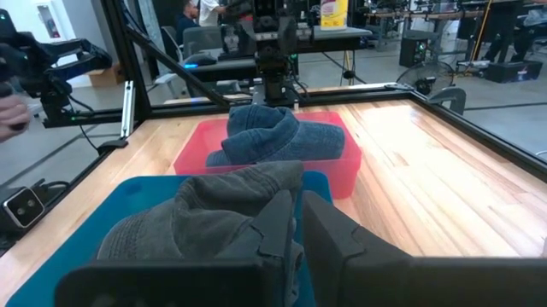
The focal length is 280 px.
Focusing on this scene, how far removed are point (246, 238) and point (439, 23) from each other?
4.468 meters

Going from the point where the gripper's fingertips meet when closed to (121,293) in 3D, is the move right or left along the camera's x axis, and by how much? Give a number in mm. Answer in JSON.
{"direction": "left", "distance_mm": 29}

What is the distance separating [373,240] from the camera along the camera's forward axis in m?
0.067

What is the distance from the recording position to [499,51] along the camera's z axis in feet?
11.265

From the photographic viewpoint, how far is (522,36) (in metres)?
3.355

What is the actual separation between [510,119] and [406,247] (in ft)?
9.210

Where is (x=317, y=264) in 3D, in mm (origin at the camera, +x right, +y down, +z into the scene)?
(14, 34, 84)

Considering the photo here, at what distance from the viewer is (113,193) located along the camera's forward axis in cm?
32.6

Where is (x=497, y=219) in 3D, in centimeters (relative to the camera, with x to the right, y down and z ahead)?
(28.0, 8.0, 33.8)

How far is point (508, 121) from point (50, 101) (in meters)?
3.039

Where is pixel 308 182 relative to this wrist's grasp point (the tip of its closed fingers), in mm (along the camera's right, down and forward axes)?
(34, 16, 232)

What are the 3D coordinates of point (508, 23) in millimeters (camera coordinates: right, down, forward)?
(2825, -1573, 3266)

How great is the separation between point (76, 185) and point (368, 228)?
1.593ft

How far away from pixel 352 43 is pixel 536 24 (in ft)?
11.866

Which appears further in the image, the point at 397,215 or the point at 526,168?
the point at 526,168

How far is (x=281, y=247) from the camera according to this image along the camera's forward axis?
0.062 metres

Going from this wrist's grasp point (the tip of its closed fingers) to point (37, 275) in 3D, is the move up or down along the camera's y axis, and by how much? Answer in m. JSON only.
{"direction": "down", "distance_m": 0.081}

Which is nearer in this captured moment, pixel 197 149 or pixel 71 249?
pixel 71 249

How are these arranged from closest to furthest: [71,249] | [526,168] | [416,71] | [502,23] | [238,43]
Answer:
1. [71,249]
2. [526,168]
3. [238,43]
4. [416,71]
5. [502,23]

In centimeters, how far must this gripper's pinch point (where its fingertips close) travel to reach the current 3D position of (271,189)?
17.3

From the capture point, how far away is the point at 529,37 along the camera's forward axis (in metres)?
3.311

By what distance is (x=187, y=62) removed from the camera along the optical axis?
3.731 feet

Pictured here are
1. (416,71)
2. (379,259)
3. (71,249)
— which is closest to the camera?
(379,259)

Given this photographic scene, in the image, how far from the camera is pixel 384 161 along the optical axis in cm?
47.7

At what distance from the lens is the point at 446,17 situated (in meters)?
3.453

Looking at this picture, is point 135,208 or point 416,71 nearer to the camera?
point 135,208

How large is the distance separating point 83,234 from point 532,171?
0.603 metres
